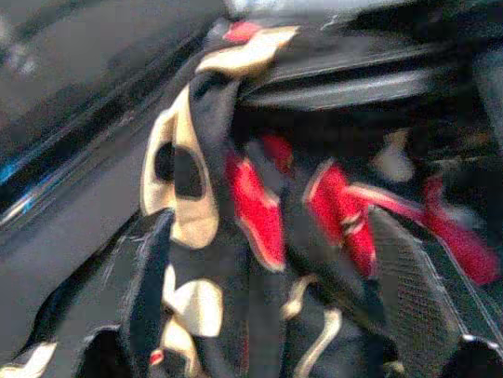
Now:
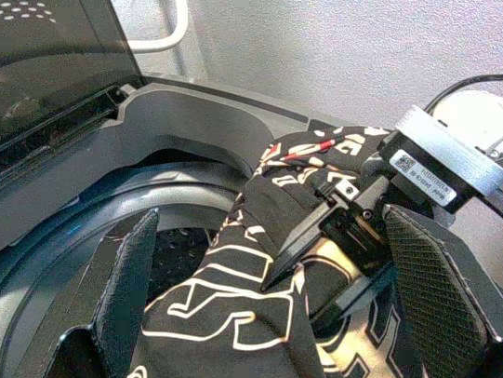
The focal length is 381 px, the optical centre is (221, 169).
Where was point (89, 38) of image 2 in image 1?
out of view
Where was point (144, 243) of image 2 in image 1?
on the gripper
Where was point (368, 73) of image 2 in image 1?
out of view
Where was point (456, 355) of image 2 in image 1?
on the gripper
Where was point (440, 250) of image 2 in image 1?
on the gripper
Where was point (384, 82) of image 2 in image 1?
out of view
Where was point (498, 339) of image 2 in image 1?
on the gripper
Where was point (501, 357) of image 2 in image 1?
on the gripper
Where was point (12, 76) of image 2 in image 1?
[75, 28]
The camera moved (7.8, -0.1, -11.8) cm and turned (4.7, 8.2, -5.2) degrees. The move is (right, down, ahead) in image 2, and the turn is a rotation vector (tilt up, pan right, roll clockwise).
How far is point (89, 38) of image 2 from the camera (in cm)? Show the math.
Match in image 1: out of view, so can't triangulate
Estimated depth ≈ 47.9 cm
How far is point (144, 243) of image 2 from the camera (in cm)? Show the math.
Match in image 1: it moves with the camera, so can't triangulate
Estimated depth ≈ 9.6 cm
